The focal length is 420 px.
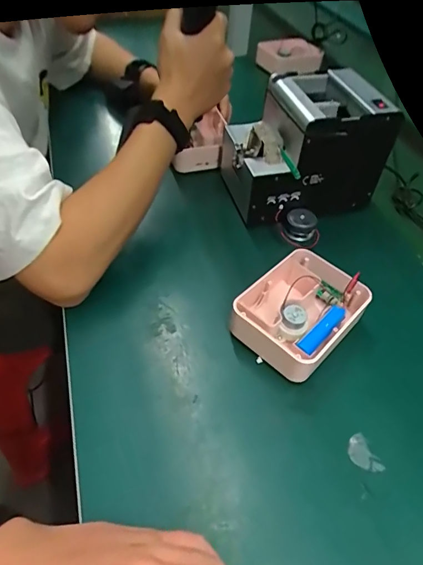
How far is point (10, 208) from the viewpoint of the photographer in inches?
14.32

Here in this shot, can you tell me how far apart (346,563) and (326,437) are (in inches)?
3.63

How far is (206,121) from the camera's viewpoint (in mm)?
667

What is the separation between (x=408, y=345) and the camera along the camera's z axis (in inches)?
16.97

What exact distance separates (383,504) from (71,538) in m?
0.242

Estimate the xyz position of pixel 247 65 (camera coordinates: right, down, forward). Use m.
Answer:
(0.082, -0.486, 0.931)

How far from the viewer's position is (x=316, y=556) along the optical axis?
0.313 m

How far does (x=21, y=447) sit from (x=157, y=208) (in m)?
0.661

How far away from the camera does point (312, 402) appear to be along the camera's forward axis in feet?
1.289

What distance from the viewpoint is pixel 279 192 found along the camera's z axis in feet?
1.699

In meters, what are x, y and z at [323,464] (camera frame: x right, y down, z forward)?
(0.095, 0.155, 0.354)

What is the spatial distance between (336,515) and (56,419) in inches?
28.38

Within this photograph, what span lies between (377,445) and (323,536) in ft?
0.304

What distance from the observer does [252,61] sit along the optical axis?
0.935 meters

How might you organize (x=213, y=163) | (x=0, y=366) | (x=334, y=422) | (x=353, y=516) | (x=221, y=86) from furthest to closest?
(x=0, y=366) > (x=213, y=163) > (x=221, y=86) > (x=334, y=422) > (x=353, y=516)

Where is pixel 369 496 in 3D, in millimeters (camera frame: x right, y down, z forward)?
(130, 176, 342)

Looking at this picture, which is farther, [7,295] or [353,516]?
[7,295]

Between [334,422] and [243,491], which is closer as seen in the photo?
[243,491]

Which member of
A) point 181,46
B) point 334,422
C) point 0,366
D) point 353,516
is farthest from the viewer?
point 0,366

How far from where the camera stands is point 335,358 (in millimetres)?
425

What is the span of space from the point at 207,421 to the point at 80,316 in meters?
0.190

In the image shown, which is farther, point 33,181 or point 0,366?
point 0,366

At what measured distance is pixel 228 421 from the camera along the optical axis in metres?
0.375
